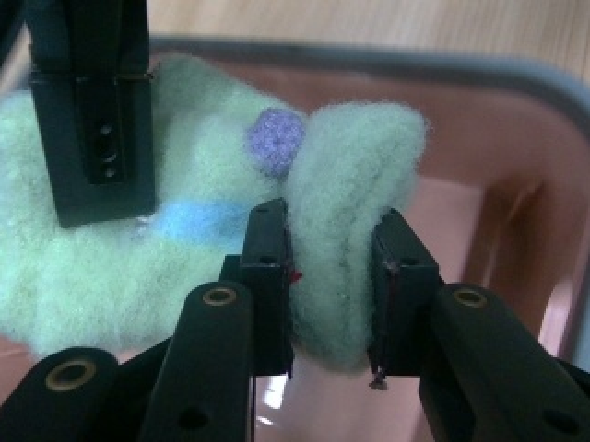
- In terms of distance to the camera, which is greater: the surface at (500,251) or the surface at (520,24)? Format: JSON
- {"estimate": "surface at (520,24)"}
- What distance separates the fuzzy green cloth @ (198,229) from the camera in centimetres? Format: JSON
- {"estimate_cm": 9.2}
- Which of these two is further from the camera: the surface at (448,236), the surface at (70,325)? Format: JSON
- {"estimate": "surface at (448,236)"}
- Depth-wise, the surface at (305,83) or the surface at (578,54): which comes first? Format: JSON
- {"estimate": "surface at (305,83)"}
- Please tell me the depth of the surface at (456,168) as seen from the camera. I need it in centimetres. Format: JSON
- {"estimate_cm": 18.6}
